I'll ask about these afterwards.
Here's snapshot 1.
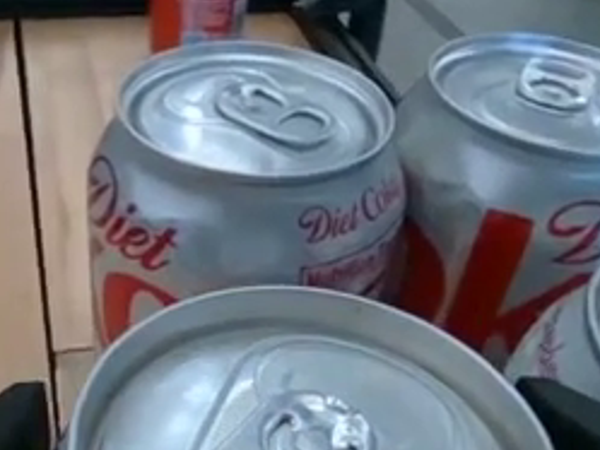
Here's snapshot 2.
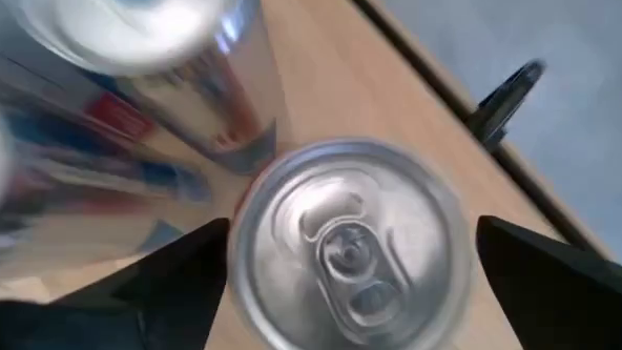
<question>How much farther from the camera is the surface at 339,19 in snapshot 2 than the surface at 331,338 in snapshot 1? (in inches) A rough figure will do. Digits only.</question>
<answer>6</answer>
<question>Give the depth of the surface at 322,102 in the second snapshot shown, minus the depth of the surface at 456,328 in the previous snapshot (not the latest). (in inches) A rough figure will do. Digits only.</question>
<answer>3</answer>
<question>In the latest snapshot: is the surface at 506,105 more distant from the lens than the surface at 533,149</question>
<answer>no</answer>
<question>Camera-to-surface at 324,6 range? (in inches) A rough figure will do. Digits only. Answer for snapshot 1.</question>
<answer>23</answer>
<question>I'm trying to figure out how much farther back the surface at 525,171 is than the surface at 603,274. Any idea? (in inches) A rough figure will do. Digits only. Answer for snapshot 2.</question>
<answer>6</answer>
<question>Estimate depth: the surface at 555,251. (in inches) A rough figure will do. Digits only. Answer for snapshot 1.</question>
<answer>6</answer>
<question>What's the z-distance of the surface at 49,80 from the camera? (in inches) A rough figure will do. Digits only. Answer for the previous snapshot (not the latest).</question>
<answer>20</answer>
